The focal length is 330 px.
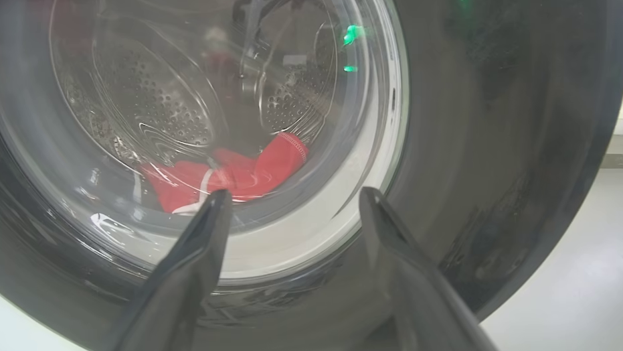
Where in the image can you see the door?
(502, 112)

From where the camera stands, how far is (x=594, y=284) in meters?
0.79

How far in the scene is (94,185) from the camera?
312 mm

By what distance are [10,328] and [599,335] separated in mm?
967

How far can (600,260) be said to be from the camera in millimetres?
861

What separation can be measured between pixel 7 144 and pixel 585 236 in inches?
49.74

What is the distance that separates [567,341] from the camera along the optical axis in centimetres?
64.0

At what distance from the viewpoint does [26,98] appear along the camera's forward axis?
23.9cm

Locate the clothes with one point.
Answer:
(241, 175)

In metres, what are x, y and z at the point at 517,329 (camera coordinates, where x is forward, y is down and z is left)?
(0.653, 0.296, -0.396)

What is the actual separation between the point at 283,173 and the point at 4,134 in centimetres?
25.0

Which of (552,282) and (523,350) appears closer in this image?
(523,350)

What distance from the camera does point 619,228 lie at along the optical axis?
0.99 metres

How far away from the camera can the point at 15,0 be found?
0.672 feet

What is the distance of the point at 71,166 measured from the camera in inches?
11.39

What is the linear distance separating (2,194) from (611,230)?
136.8cm

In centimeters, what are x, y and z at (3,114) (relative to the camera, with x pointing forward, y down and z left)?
(23.4, -4.7, 24.5)
